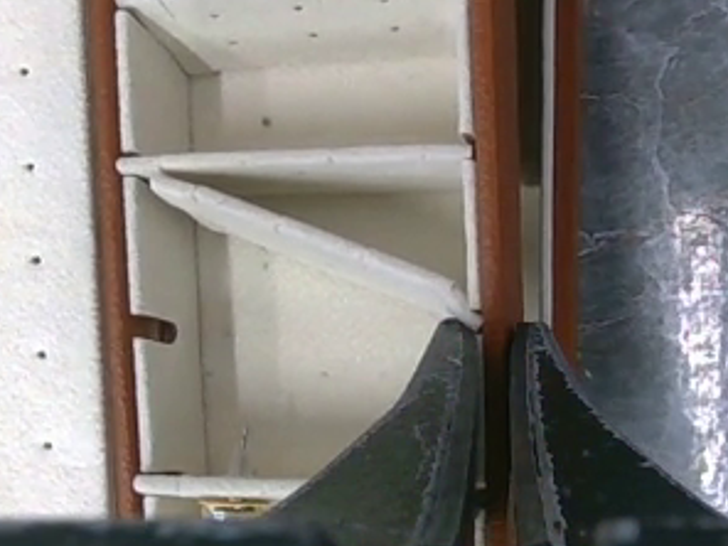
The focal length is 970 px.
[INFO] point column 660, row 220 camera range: 228mm
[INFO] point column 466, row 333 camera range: 134mm
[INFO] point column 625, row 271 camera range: 232mm
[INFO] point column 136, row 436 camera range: 155mm
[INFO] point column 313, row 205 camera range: 153mm
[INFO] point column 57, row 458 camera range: 158mm
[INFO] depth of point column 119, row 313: 152mm
